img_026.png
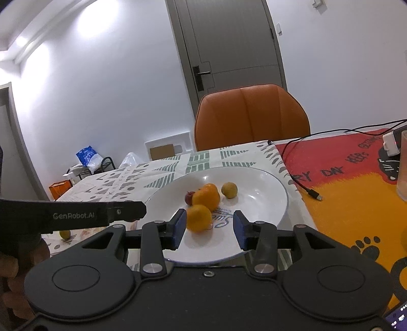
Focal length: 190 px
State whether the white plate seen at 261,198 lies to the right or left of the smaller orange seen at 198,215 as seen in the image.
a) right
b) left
a)
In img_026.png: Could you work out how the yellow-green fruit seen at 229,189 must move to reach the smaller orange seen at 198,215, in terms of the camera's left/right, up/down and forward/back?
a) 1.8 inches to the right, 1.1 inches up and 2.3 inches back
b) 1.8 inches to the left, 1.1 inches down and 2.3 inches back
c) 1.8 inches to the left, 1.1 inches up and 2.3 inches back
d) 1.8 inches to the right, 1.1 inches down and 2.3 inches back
b)
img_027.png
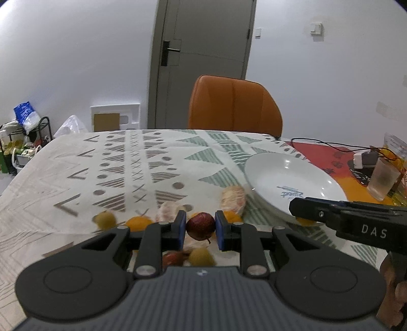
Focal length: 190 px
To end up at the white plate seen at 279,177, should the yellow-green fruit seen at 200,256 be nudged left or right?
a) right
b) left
a)
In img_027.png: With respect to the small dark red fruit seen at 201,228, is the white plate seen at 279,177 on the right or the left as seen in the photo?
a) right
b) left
a)
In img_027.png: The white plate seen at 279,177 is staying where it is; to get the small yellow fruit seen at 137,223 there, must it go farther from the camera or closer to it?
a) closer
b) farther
b)
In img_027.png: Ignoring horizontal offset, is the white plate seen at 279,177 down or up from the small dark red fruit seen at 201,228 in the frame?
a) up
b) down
a)
